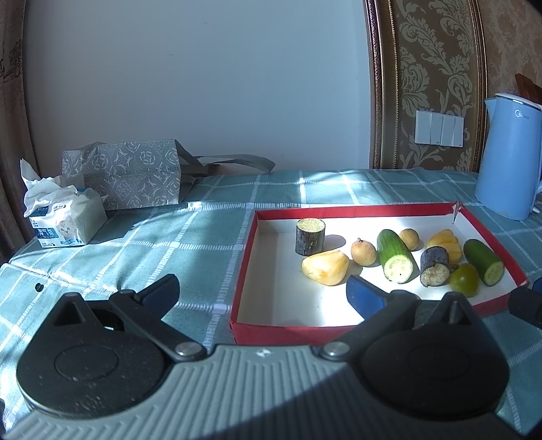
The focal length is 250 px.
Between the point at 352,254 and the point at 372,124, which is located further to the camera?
the point at 372,124

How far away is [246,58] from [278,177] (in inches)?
13.54

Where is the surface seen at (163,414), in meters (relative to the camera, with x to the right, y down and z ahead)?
(-0.019, 0.037, 0.034)

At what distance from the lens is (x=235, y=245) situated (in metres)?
0.329

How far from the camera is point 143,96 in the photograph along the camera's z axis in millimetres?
638

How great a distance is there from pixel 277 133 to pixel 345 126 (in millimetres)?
188

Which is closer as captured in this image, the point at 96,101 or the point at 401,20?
the point at 401,20

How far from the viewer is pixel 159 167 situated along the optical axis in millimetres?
427

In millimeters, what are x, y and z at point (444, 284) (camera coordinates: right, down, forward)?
(198, 76, 216)

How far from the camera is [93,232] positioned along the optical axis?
14.64 inches

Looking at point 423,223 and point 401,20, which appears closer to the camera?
point 423,223

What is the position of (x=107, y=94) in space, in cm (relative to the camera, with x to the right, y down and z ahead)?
(-50.4, -38.8, 63.5)

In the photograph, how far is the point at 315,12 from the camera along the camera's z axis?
1.613ft

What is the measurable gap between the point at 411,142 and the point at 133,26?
87.4cm

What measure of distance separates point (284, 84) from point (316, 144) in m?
0.185

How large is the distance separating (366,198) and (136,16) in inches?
31.89

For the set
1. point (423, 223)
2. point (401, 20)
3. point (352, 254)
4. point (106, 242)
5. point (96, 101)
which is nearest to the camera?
point (352, 254)

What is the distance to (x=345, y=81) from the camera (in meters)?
0.575

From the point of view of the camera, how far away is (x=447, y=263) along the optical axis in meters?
0.206

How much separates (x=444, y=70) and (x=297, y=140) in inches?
18.74

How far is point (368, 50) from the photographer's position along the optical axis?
0.470 metres

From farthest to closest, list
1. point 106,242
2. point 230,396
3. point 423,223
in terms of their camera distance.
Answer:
point 106,242
point 423,223
point 230,396

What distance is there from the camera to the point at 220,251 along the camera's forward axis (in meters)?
0.319
